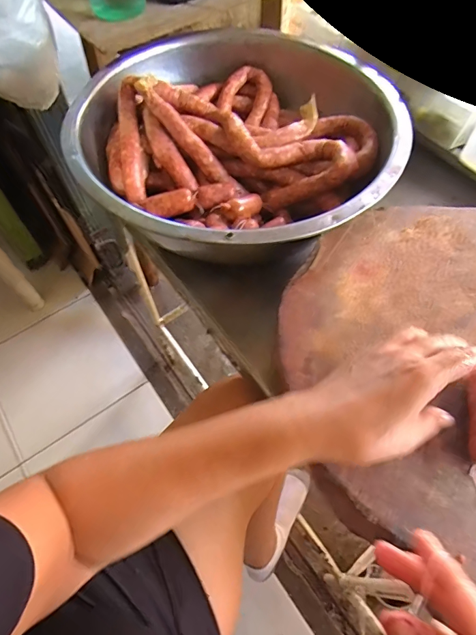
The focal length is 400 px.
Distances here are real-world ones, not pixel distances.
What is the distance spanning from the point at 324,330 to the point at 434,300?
126 millimetres

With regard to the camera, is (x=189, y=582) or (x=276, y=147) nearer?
(x=189, y=582)

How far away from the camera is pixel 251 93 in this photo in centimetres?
69.2

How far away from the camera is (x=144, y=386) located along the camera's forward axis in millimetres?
1163

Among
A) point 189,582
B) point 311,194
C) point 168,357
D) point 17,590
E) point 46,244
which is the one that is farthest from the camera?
point 46,244

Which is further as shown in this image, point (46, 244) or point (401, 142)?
point (46, 244)

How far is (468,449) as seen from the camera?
1.099 feet

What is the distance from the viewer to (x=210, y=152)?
59.4 centimetres

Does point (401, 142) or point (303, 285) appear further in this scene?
point (401, 142)

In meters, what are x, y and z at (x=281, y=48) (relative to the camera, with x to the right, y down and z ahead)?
(0.074, -0.461, 0.693)

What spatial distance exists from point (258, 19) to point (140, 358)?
3.176 feet

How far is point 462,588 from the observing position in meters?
0.195

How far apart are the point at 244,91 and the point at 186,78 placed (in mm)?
101

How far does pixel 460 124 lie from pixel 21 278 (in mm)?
1351

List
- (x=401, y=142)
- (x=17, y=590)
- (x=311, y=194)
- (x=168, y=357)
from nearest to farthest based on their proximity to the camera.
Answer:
1. (x=17, y=590)
2. (x=401, y=142)
3. (x=311, y=194)
4. (x=168, y=357)

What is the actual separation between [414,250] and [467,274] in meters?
0.061

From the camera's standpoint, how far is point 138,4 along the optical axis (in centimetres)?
67.1

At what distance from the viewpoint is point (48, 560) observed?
26.9 centimetres

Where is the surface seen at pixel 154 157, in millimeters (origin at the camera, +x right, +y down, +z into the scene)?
(-117, -224, 567)

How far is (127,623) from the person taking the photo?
34.3cm

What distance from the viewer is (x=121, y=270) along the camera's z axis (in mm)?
1318

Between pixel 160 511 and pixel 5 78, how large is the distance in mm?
760

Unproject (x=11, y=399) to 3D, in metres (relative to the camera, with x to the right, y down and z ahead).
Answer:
(-0.679, 0.244, 1.212)
